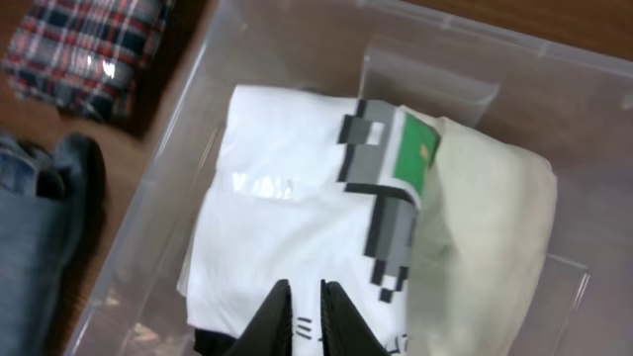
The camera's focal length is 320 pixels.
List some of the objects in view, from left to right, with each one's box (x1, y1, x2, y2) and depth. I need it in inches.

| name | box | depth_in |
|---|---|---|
| blue folded jeans | [0, 133, 100, 356] | 12.0 |
| plaid folded shirt | [3, 0, 174, 121] | 12.6 |
| clear plastic bin | [66, 0, 633, 356] | 7.7 |
| white folded t-shirt | [179, 86, 434, 356] | 7.6 |

